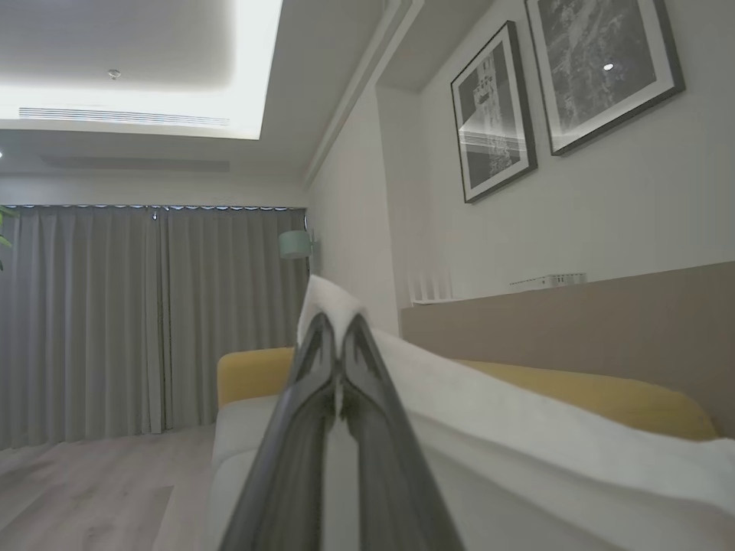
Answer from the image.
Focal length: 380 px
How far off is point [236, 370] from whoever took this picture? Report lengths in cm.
Somewhere near 264.2 centimetres.
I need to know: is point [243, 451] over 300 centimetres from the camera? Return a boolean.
False
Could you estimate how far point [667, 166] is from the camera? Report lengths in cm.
Point [667, 166] sits about 105.7 centimetres away.
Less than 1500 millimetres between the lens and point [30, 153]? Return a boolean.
False
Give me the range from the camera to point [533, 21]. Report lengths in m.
Close to 1.440 metres.
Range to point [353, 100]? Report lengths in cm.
About 249.6 centimetres.
